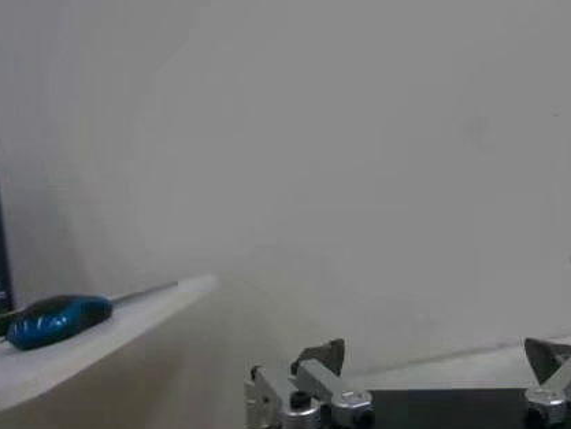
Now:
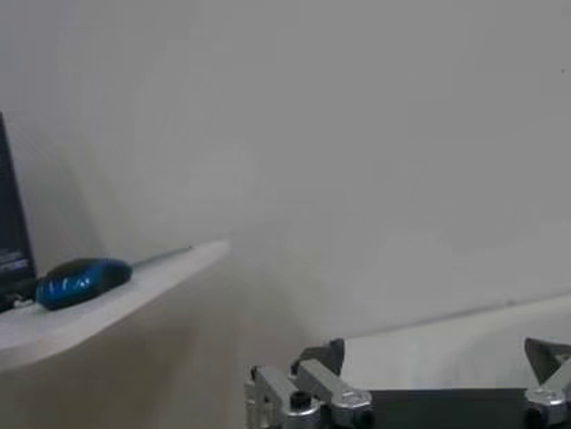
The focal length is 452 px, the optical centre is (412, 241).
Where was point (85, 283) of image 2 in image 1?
[62, 321]
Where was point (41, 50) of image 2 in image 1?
[38, 81]
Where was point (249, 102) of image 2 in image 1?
[244, 137]
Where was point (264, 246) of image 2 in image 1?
[253, 281]
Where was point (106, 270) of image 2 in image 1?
[84, 308]
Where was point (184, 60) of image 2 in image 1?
[180, 95]
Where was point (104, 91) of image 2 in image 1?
[98, 122]
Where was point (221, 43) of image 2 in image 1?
[218, 79]
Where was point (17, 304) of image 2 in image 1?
out of view
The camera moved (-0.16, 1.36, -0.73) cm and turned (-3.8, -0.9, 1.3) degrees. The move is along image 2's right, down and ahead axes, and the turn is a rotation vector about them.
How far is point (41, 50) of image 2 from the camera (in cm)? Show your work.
Match in image 1: (38, 81)
Lens distortion: small
Without the rotation = (38, 81) rotated by (3.8, 0.9, -1.3) degrees = (37, 57)
Disparity in y = 57 − 50 = 7 px, too small to triangulate
Depth by eye ≈ 64.5 cm
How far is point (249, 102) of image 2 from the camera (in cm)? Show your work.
Match in image 1: (244, 137)
Lens distortion: small
Without the rotation = (244, 137) rotated by (3.8, 0.9, -1.3) degrees = (247, 109)
Disparity in y = 109 − 102 = 7 px, too small to triangulate
Depth by eye ≈ 64.6 cm
